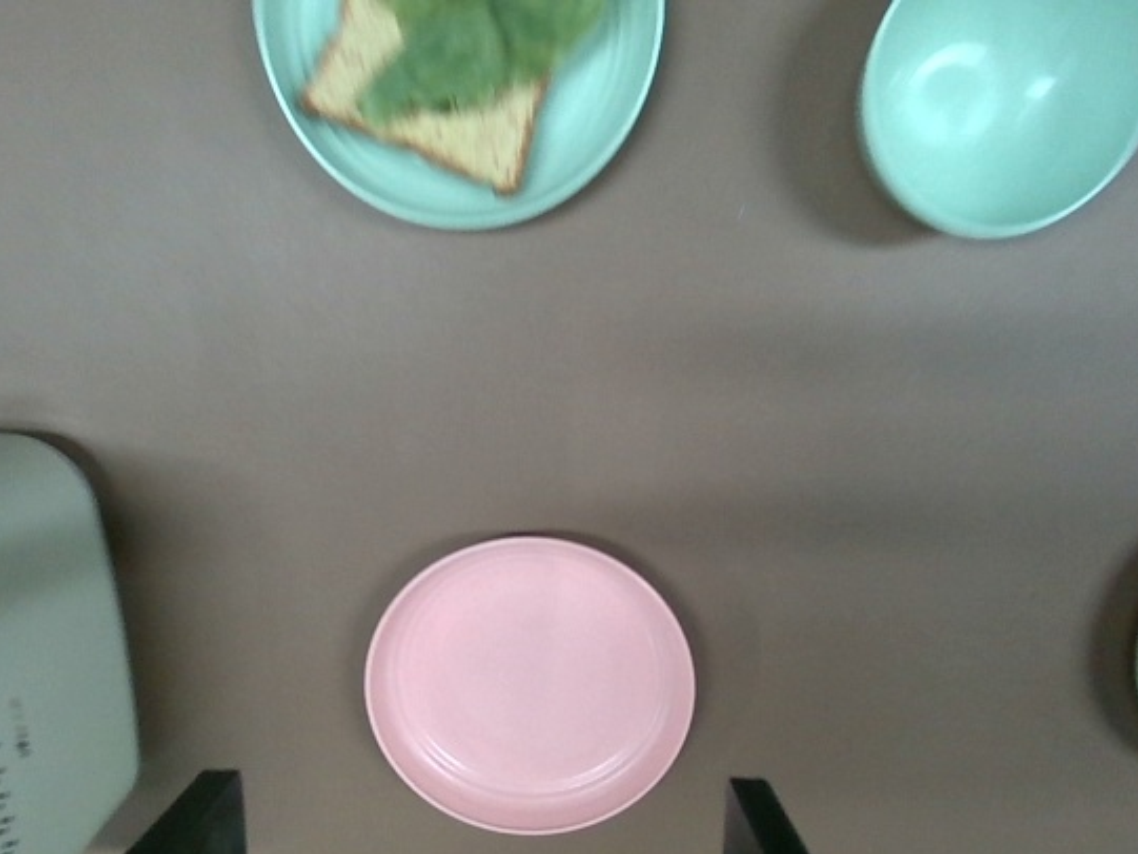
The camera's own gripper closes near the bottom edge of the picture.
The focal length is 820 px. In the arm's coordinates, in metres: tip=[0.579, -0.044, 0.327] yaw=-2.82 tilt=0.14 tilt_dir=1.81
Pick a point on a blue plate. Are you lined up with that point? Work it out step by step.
Blue plate: pixel (598, 93)
Going straight down, the gripper lands at: (524, 495)
Error right in the image: about 0.044 m
Error up in the image: about 0.213 m
Image right, in the arm's axes = (cos(yaw), sin(yaw)) = (cos(-2.82), sin(-2.82)) = (-0.949, -0.316)
Image up, in the arm's axes = (-sin(yaw), cos(yaw)) = (0.316, -0.949)
Move = error right * image right + error up * image up = 0.044 * (-0.949, -0.316) + 0.213 * (0.316, -0.949) = (0.026, -0.216) m
New position = tip + move = (0.579, -0.044) + (0.026, -0.216) = (0.605, -0.260) m
Length of the move = sqrt(0.026^2 + (-0.216)^2) = 0.218 m
Lined up (within 0.02 m)? 0.218 >= 0.02, so no
